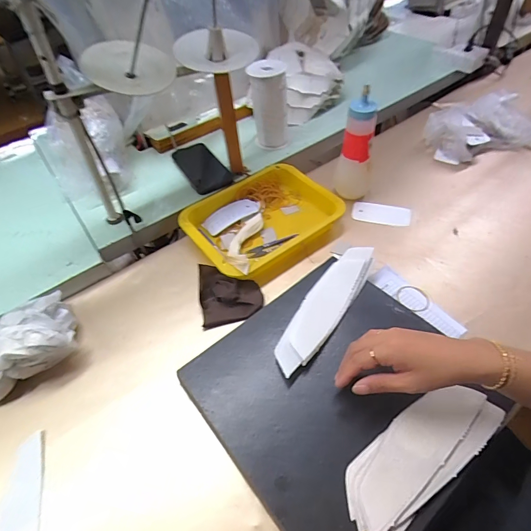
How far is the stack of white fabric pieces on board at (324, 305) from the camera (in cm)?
50.0
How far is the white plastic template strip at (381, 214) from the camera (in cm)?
66.0
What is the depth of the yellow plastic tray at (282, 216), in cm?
64.2
